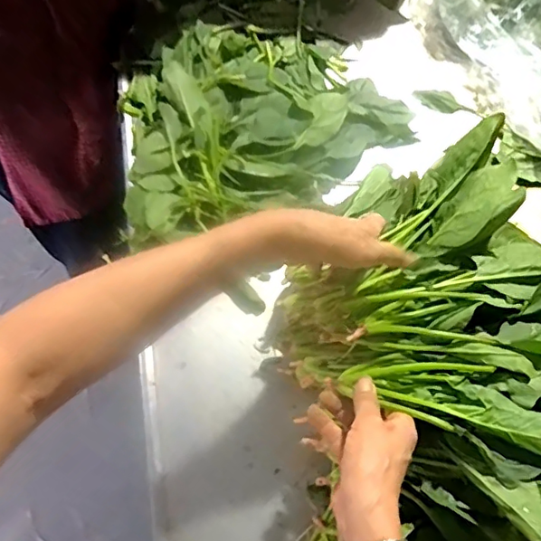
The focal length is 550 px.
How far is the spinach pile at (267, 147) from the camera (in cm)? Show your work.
Edges: (131, 134), (414, 134)
Physical span ≈ 35.9 cm
Span in the image = 414 − 131 = 283 px
Distance = focal length × physical span / span in the image = 550 × 35.9 / 283 = 69.8 cm
